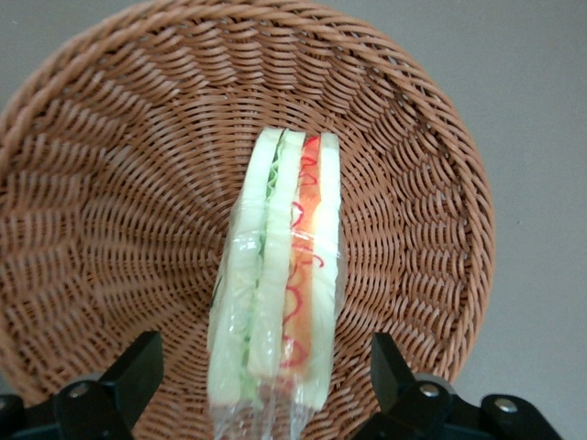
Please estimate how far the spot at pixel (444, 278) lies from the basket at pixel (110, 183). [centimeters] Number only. 22.2
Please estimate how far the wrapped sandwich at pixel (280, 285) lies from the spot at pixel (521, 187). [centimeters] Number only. 22.1
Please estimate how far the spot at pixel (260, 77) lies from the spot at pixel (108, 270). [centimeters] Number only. 15.9
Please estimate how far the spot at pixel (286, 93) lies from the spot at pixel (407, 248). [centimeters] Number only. 13.4
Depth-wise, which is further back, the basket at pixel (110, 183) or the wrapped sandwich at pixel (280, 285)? basket
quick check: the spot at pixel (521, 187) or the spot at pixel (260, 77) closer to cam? spot at pixel (260, 77)
